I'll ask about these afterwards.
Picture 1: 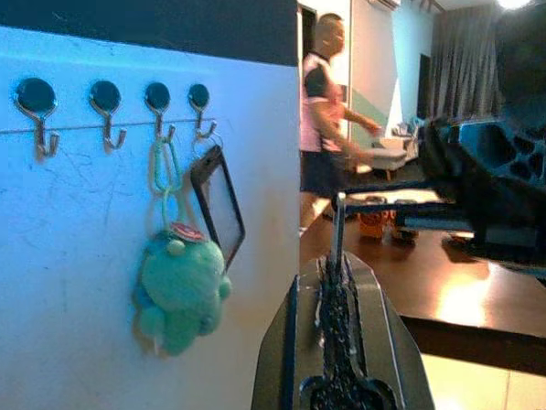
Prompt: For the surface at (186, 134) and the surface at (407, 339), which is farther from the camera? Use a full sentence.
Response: Looking at the surface at (186, 134) and the surface at (407, 339), the one further back is the surface at (186, 134).

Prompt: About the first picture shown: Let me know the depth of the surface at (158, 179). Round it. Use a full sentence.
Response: The z-distance from the camera to the surface at (158, 179) is 27 cm.

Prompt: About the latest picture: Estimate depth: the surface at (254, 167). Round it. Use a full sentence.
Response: The surface at (254, 167) lies at roughly 37 cm from the camera.

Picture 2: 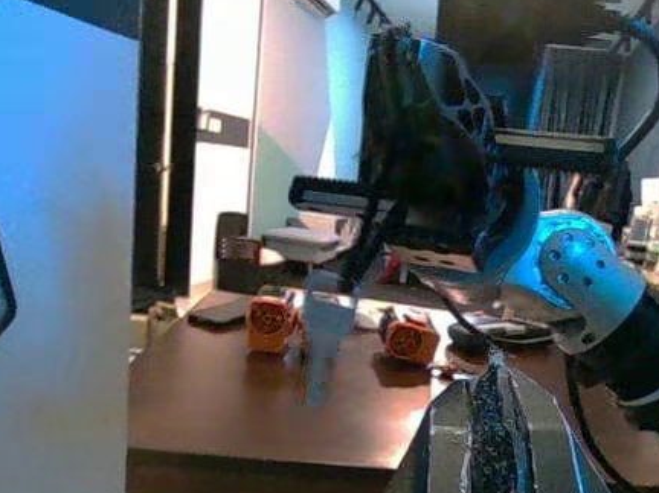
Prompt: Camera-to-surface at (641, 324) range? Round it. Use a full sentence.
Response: In this image, the depth of the surface at (641, 324) is roughly 30 cm.

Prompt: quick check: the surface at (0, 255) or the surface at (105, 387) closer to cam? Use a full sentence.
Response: Of the surface at (0, 255) and the surface at (105, 387), the camera is closer to the surface at (0, 255).

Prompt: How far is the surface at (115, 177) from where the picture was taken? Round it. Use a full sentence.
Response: The distance from the camera to the surface at (115, 177) is 44 cm.

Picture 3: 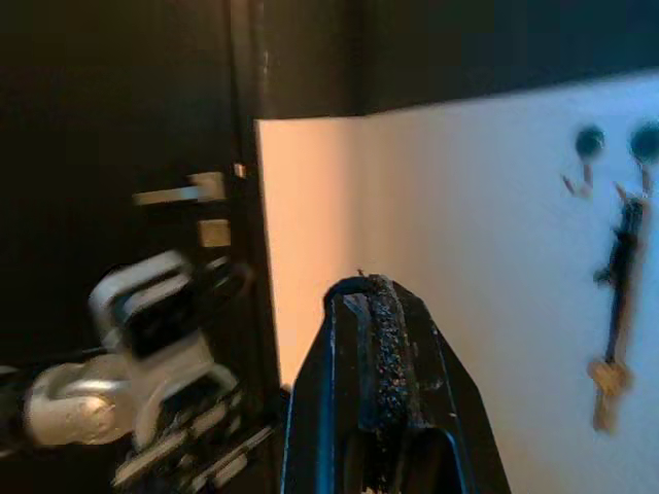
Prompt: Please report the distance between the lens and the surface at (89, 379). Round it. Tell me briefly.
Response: The depth of the surface at (89, 379) is 26 cm.

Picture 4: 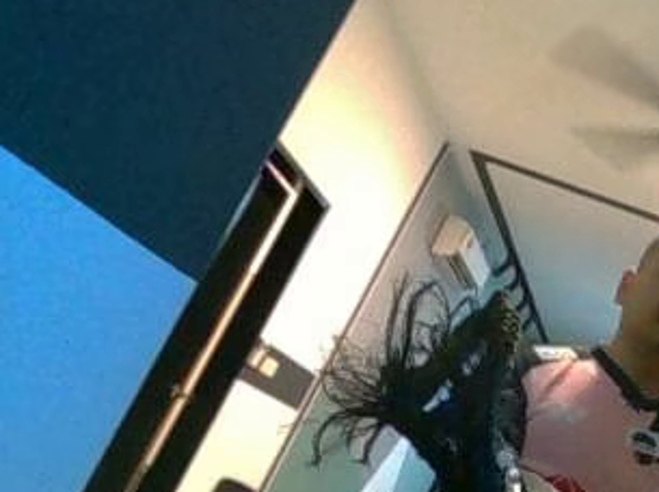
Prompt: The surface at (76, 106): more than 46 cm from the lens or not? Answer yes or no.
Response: no

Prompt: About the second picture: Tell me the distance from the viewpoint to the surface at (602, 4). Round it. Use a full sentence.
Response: The estimated depth of the surface at (602, 4) from the camera is 24 cm.

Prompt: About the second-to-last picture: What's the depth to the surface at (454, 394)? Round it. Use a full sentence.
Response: Looking through the camera, the surface at (454, 394) is about 7 cm away.

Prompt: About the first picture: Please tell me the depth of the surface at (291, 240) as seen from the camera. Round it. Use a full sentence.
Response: Relative to the camera, the surface at (291, 240) sits at a depth of 44 cm.

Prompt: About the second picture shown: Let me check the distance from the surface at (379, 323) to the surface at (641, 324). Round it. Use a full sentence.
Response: The actual distance between the surface at (379, 323) and the surface at (641, 324) is close to 69 cm.

